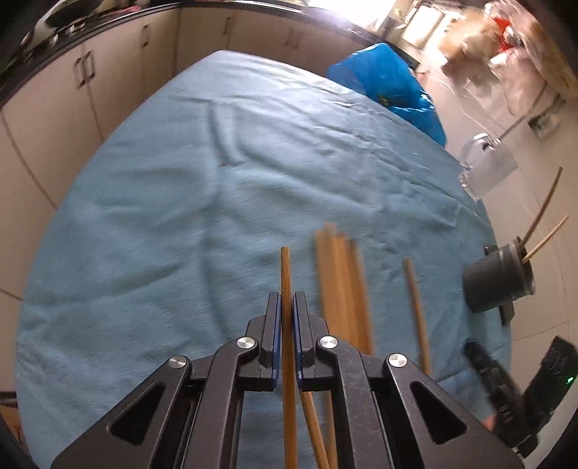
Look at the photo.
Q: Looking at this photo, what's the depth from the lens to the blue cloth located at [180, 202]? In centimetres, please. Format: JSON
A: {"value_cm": 16}
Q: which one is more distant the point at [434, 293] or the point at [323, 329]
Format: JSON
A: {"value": "point at [434, 293]"}
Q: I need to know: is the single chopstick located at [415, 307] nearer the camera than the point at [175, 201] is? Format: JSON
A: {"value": false}
